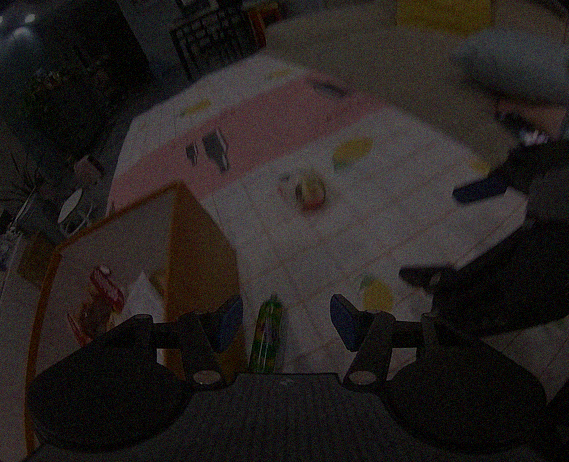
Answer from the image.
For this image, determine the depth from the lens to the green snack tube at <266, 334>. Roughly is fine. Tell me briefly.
8 inches from the camera.
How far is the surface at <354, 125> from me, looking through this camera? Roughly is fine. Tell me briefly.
The depth is 15 inches.
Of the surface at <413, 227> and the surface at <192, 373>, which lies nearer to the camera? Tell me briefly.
The surface at <192, 373> is the nearer one.
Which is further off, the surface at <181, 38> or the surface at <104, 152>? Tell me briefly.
the surface at <181, 38>
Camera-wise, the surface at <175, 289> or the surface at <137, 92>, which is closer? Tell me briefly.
The surface at <175, 289>, it seems.
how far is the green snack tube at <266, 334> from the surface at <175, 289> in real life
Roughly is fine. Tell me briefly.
~4 inches
